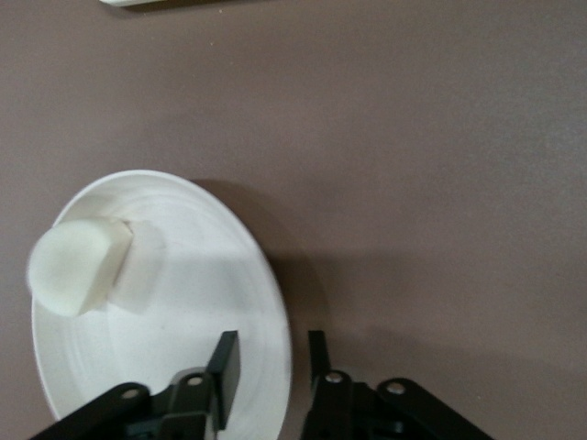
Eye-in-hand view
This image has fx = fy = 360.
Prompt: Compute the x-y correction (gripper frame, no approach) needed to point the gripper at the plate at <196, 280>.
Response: 4.3 cm to the left and 2.4 cm up

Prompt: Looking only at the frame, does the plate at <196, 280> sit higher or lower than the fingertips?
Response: higher

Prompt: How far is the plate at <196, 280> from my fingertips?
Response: 6.0 cm

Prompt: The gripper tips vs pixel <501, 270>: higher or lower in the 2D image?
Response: lower

